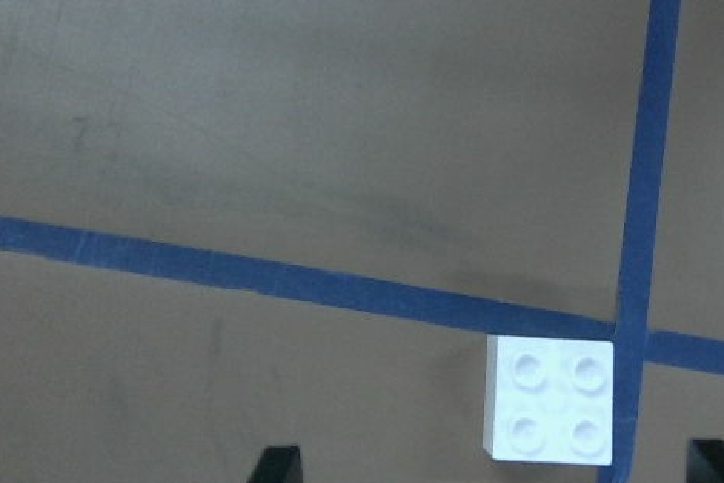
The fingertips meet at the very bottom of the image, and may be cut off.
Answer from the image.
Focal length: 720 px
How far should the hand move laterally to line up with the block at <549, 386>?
right: 1.8 centimetres

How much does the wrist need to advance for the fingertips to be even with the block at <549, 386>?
roughly 3.1 centimetres

